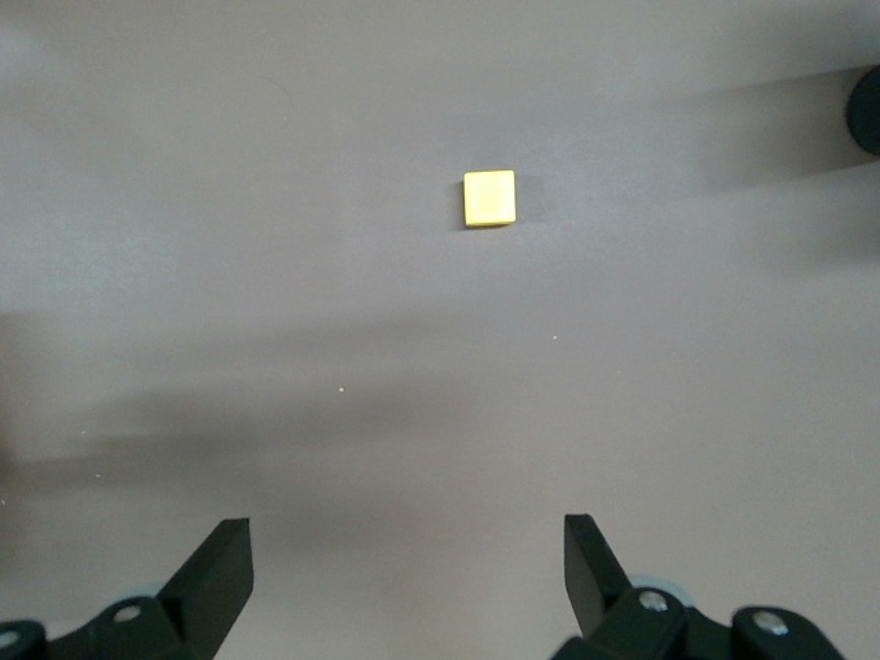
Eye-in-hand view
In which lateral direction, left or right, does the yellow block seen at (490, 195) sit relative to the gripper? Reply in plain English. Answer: In this image, the yellow block seen at (490, 195) sits on the gripper's right.
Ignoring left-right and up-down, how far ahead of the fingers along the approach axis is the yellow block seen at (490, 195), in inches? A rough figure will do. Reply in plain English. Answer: In the gripper's forward direction, the gap from the tips to the yellow block seen at (490, 195) measures 15 inches.
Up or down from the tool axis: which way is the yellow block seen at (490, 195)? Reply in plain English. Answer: In the gripper frame, the vertical direction toward the yellow block seen at (490, 195) is up.
